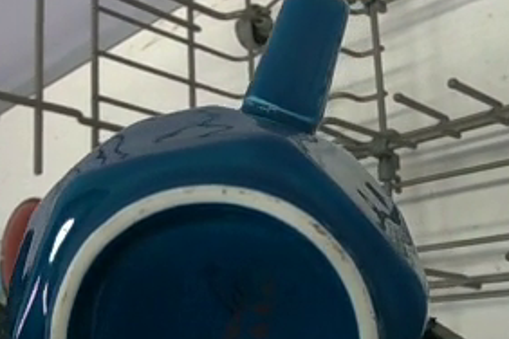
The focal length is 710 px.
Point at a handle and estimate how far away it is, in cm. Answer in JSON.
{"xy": [289, 89], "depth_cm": 13.5}
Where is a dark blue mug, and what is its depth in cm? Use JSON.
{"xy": [217, 305], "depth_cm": 10.4}
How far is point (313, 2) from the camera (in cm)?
14.8
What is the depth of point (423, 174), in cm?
44.4
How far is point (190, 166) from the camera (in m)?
0.101
